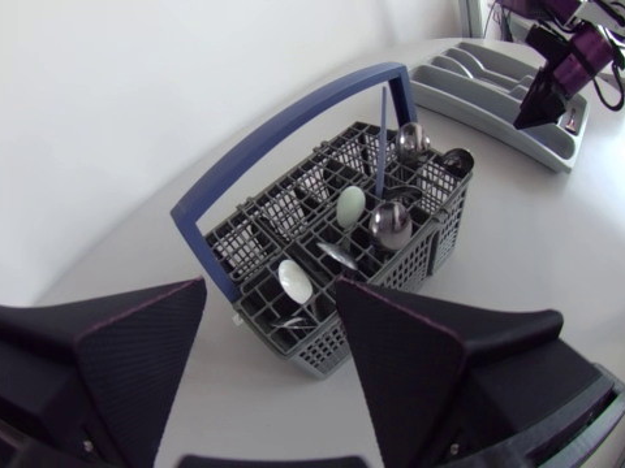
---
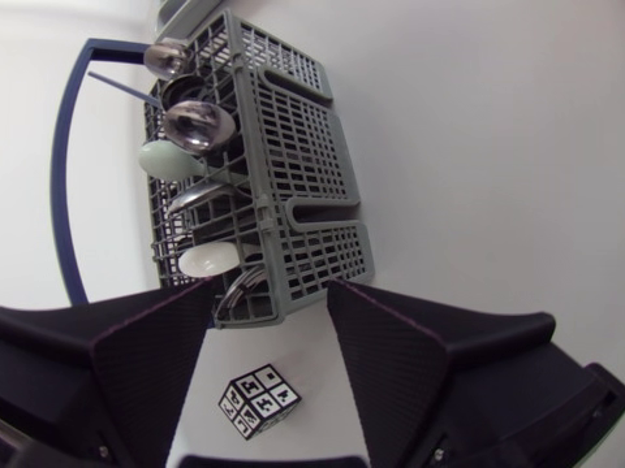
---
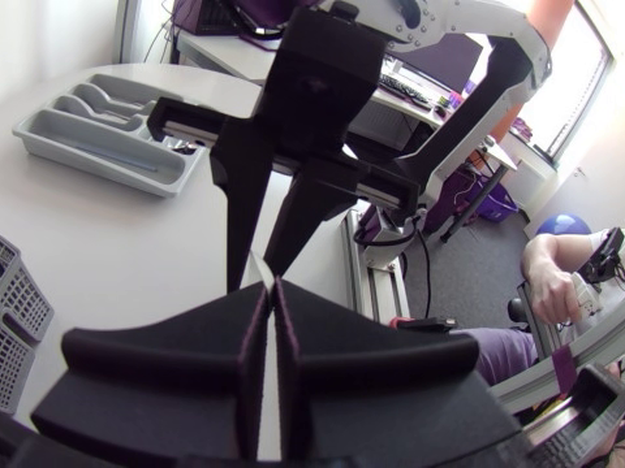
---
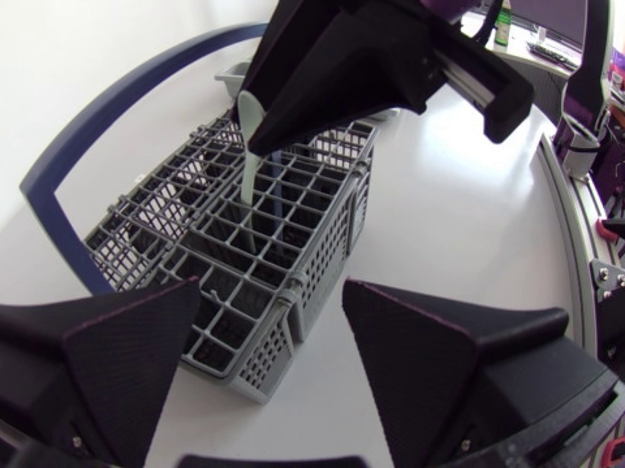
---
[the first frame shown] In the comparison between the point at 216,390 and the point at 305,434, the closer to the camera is the point at 305,434.
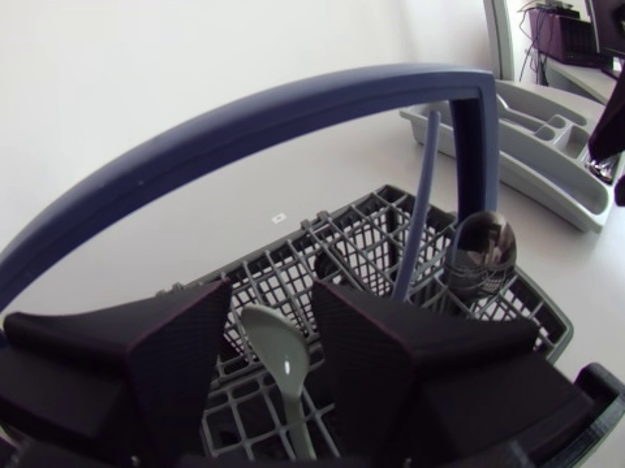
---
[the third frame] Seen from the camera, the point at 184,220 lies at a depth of 40.0 centimetres.
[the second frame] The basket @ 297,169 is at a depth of 19.1 centimetres.
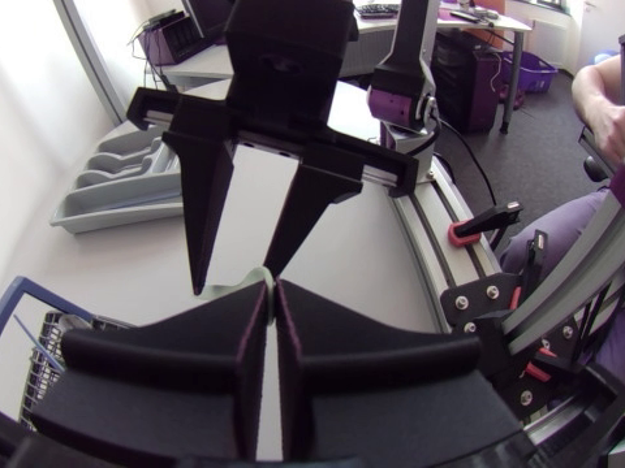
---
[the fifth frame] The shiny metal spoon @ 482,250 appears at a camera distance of 10.5 centimetres.
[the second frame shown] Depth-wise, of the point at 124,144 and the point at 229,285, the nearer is the point at 229,285.
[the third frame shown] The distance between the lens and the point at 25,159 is 32.5 centimetres.
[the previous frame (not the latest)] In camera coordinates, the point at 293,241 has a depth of 16.9 centimetres.
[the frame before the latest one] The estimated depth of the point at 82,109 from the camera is 39.2 centimetres.
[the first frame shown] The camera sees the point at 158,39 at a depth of 40.6 centimetres.
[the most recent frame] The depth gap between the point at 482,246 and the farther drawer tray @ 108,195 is 17.5 centimetres.
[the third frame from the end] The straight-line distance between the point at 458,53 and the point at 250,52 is 88.6 centimetres.
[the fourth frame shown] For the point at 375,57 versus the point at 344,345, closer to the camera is the point at 375,57.
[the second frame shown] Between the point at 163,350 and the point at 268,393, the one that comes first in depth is the point at 163,350.
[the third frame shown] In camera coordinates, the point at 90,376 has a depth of 3.5 centimetres.
